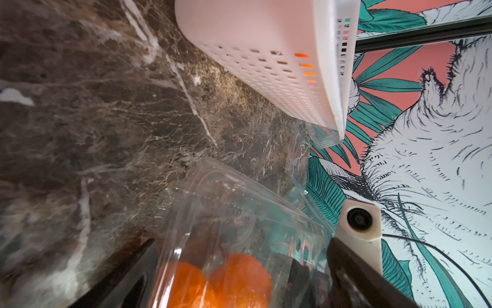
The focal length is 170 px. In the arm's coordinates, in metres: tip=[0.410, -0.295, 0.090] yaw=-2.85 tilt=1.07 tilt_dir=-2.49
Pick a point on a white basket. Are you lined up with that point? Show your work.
White basket: at (275, 41)
Spot straight below the gripper: (161, 213)
Gap right in the picture ≈ 0.010 m
Gap up in the picture ≈ 0.099 m
Picture right, in the arm's axes = (cos(yaw), sin(yaw)) = (cos(-2.85), sin(-2.85)) = (-0.958, -0.287)
Picture up, in the arm's axes = (-sin(yaw), cos(yaw)) = (0.287, -0.958)
Move = gap right × picture right + gap up × picture up = 0.010 × (-0.958, -0.287) + 0.099 × (0.287, -0.958) = (0.019, -0.098) m
Goal = tip + move = (0.410, -0.295) + (0.019, -0.098) = (0.429, -0.393) m
Length of the move = √(0.019² + (-0.098)²) = 0.100 m
Lined up (within 0.02 m)? 0.100 ≥ 0.02, so no
